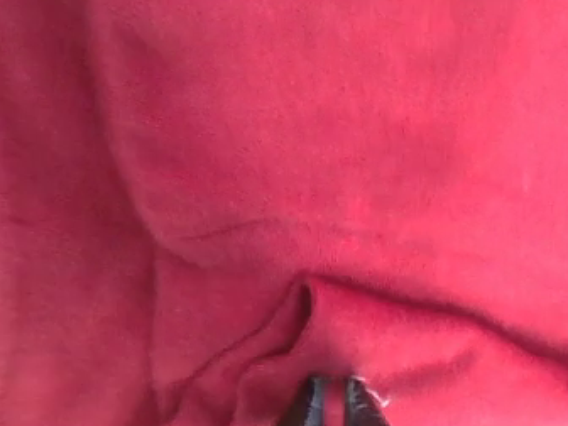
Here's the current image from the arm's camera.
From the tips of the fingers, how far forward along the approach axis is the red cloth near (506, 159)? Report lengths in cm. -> Around 3.0 cm
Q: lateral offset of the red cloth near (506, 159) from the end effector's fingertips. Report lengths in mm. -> Right: 36 mm
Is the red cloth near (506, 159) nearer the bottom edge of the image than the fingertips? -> No
